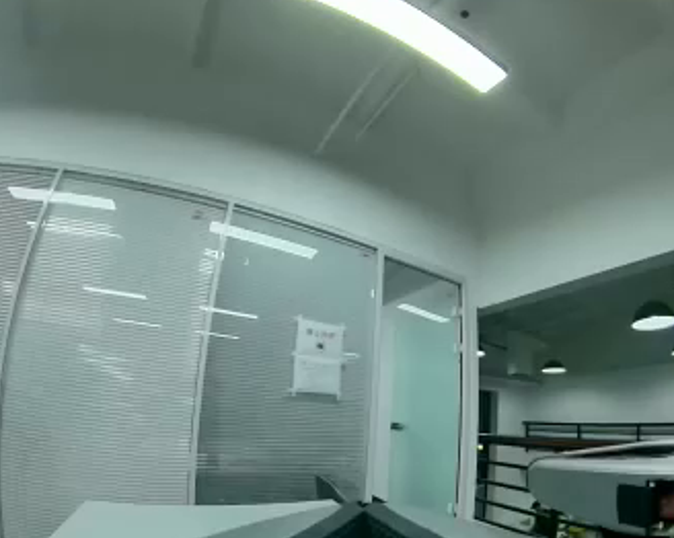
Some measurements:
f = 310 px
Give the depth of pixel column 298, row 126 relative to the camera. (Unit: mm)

Approximately 2550 mm.

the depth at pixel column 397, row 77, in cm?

Estimated at 229.7 cm.

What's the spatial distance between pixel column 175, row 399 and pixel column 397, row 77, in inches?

Roughly 103.9 in in a straight line.

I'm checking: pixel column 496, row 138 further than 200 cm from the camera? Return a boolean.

True

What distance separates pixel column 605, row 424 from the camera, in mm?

About 4690 mm from the camera.

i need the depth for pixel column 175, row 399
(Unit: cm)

147.5 cm, roughly.

